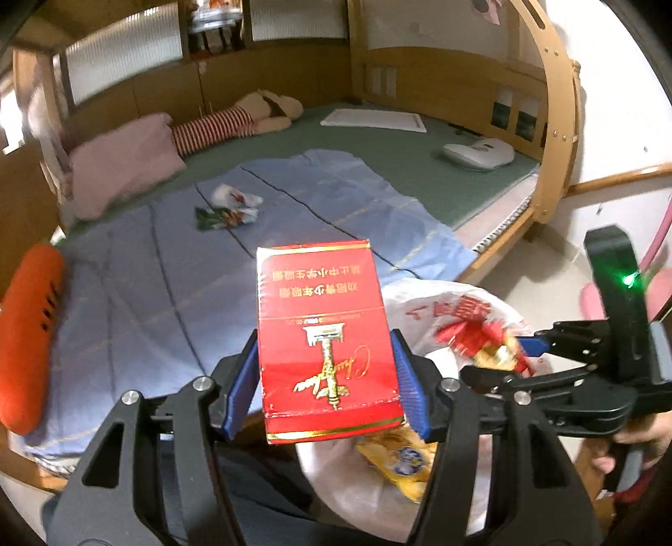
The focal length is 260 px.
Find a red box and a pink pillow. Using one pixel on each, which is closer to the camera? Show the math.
Red box: at (325, 349), depth ≈ 10.2 cm
Pink pillow: at (124, 161), depth ≈ 69.3 cm
Comparison: 10.2 < 69.3
Closer to the camera: red box
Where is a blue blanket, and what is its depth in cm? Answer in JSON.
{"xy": [159, 300], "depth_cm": 38.0}
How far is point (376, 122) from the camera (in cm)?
108.4
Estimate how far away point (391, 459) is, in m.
0.230
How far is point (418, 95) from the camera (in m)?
1.183
